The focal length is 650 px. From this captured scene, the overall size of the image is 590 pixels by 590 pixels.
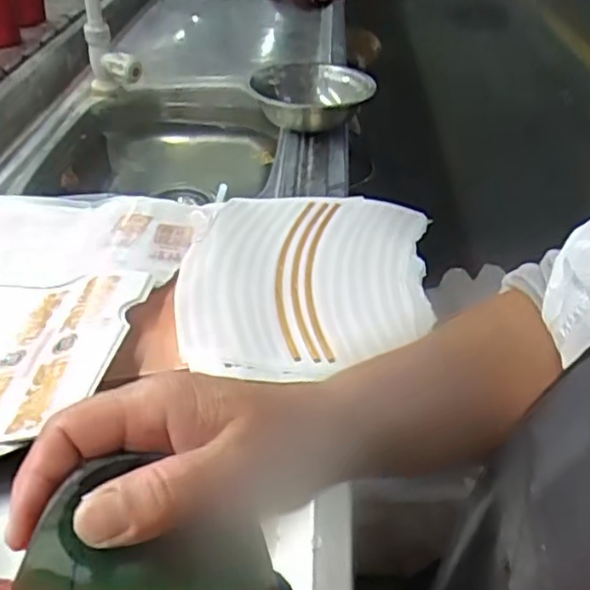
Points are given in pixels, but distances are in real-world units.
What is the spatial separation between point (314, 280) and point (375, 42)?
4.952ft

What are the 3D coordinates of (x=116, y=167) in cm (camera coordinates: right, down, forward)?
(-27.4, -19.5, 100.5)

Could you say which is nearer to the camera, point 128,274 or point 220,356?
point 220,356

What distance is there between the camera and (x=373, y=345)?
0.500 metres

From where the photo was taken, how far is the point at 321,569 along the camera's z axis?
35.2 cm

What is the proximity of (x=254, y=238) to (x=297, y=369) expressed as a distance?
169mm

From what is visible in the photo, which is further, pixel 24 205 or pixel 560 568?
pixel 24 205

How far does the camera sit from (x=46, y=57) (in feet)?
3.925

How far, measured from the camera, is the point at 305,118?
0.786 metres

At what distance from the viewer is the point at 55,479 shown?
0.224 metres

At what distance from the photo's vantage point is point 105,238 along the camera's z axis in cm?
60.6

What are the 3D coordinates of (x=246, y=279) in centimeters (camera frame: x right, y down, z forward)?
(-4.1, -1.3, 55.5)

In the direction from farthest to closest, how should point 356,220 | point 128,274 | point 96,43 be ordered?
1. point 96,43
2. point 356,220
3. point 128,274

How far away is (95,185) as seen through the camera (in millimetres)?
1011

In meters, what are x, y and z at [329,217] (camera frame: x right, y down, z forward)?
(0.034, -0.075, 0.632)

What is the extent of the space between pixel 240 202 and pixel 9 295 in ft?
0.762

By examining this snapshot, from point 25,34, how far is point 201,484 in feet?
4.038

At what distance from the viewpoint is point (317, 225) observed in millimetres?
621

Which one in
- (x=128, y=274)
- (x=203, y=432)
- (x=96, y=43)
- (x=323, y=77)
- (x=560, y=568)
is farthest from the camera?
(x=96, y=43)

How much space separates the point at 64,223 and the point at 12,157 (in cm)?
35.2

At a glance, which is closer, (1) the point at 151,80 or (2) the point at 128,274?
(2) the point at 128,274

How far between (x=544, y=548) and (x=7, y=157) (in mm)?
914

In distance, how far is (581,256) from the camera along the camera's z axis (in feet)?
0.993
